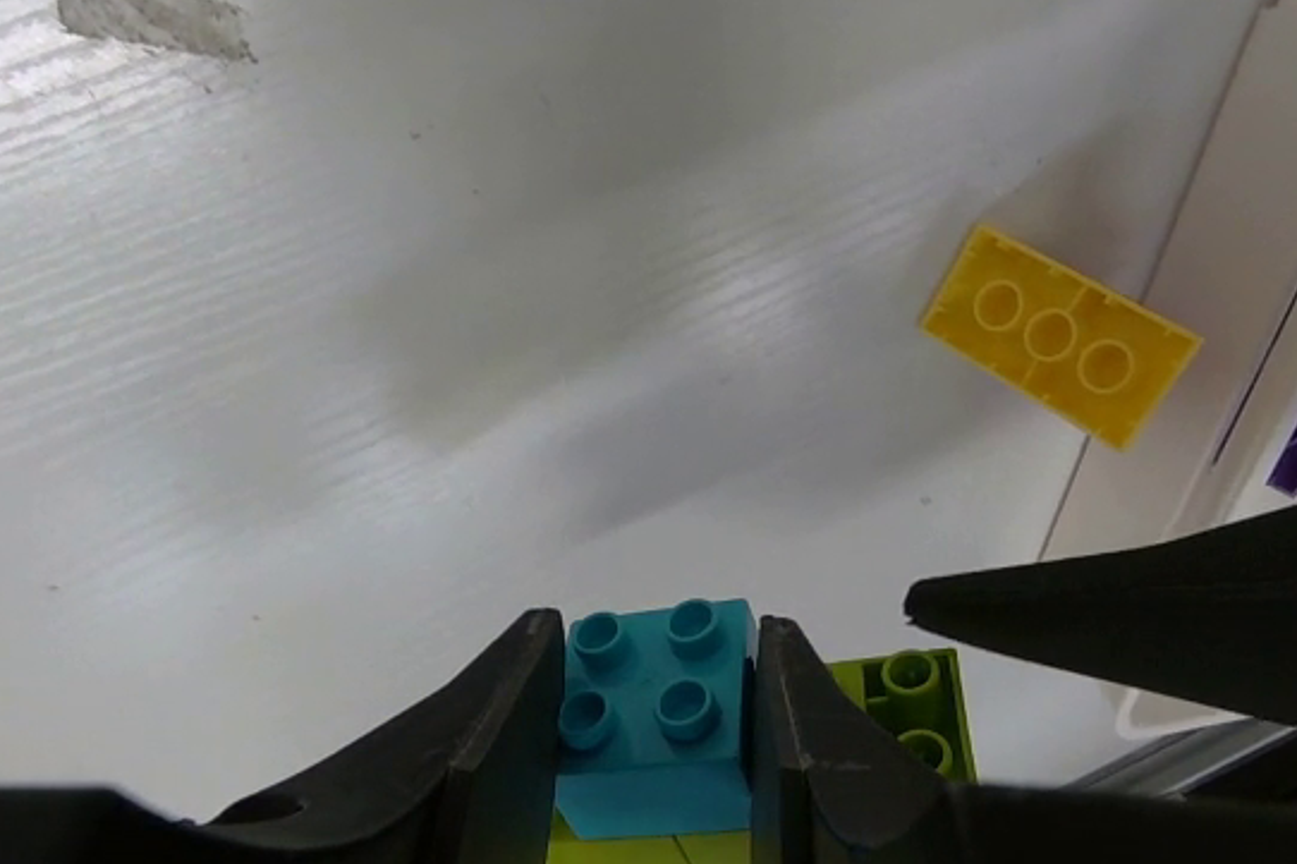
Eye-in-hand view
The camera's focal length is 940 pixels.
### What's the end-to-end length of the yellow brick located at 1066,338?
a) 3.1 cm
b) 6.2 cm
b

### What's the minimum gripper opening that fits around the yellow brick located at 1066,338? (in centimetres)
3.1 cm

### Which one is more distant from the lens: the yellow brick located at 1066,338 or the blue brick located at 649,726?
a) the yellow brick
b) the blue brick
a

